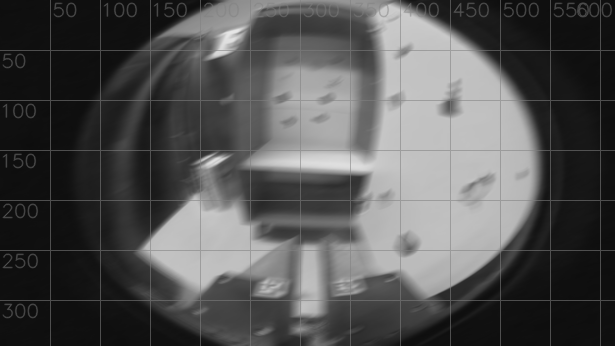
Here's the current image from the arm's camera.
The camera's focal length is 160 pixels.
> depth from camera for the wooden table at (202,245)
42.2 cm
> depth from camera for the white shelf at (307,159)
41.6 cm
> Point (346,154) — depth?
48.7 cm
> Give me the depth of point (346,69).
46.8 cm
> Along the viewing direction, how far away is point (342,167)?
37.6 cm
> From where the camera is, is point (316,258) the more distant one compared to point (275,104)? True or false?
false
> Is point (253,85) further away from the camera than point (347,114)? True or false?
false
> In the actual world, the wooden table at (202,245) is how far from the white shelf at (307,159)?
51.3 cm
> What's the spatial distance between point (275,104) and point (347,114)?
28.4 cm
